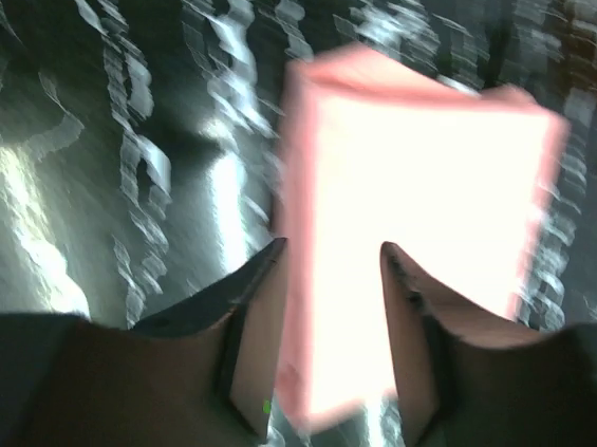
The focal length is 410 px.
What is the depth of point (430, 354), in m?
0.070
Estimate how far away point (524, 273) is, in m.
0.397
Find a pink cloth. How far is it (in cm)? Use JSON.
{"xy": [407, 161], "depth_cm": 25.7}
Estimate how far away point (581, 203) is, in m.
0.412
